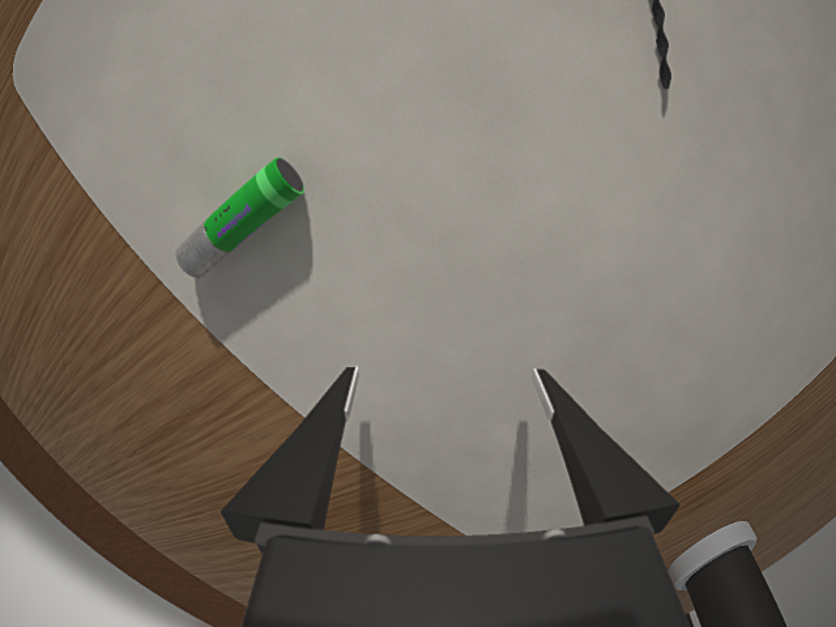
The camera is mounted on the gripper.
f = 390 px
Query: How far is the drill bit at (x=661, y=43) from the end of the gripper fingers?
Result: 137 mm
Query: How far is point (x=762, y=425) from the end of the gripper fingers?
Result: 213 mm
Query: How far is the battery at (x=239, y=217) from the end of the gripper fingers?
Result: 85 mm
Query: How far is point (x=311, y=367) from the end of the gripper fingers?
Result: 54 mm
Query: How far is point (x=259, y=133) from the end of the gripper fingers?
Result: 103 mm
